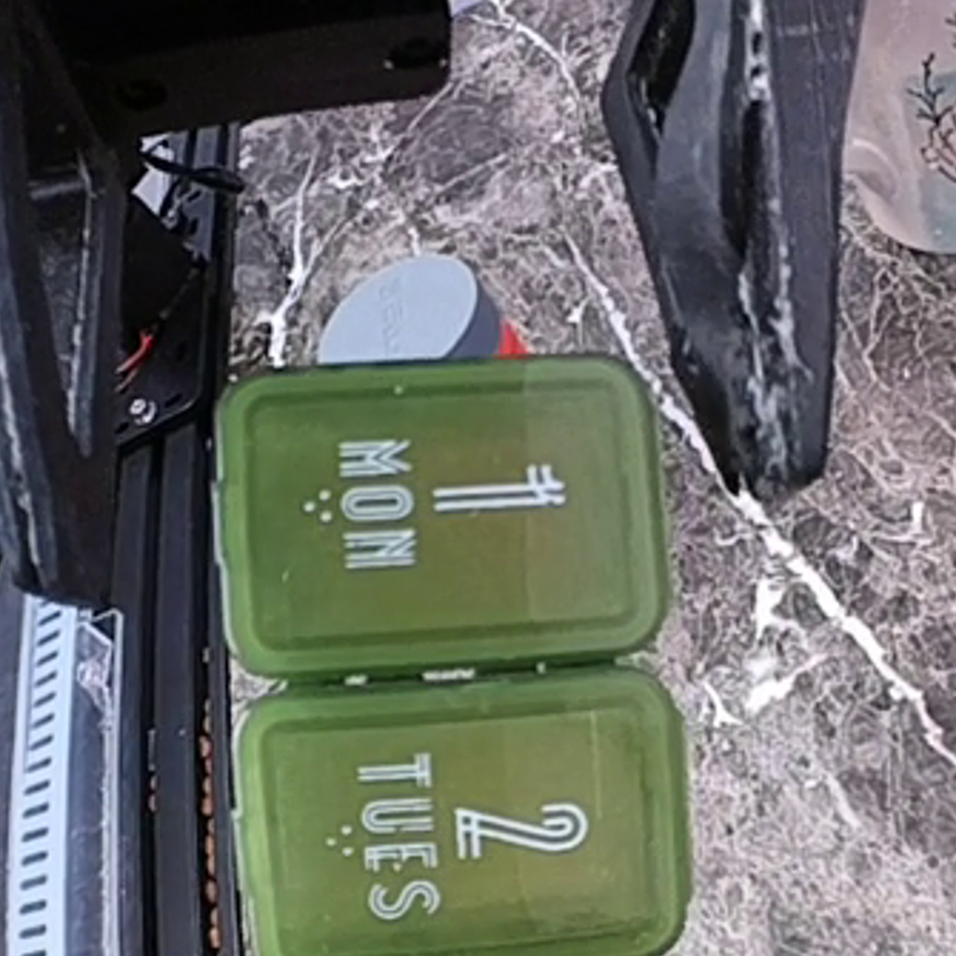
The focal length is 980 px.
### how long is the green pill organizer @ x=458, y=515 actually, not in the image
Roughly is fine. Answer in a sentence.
The actual length of the green pill organizer @ x=458, y=515 is close to 40 millimeters.

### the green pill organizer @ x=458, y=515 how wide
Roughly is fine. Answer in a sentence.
The breadth of the green pill organizer @ x=458, y=515 is about 27 millimeters.

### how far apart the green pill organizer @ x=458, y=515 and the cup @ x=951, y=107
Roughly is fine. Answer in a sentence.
Taking depth into account, the green pill organizer @ x=458, y=515 and the cup @ x=951, y=107 are 262 millimeters apart.

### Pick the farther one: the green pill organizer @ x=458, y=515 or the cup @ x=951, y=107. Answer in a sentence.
When the green pill organizer @ x=458, y=515 and the cup @ x=951, y=107 are compared by camera distance, the farther is the cup.

